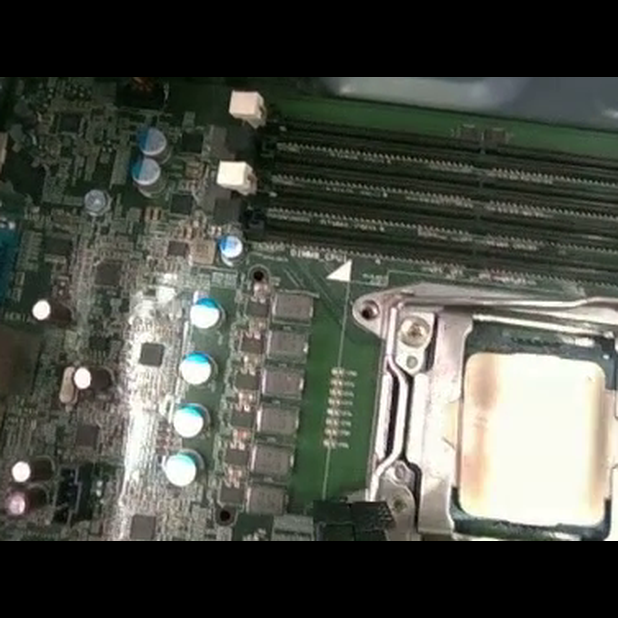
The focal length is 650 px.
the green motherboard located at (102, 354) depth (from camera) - 19 centimeters
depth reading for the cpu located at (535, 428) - 17 centimeters
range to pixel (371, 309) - 19 centimeters
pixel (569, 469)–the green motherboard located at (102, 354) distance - 13 centimeters
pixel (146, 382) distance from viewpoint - 19 centimeters
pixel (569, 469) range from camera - 17 centimeters
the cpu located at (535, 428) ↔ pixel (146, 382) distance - 11 centimeters
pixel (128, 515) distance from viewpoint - 18 centimeters
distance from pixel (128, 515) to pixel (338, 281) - 9 centimeters
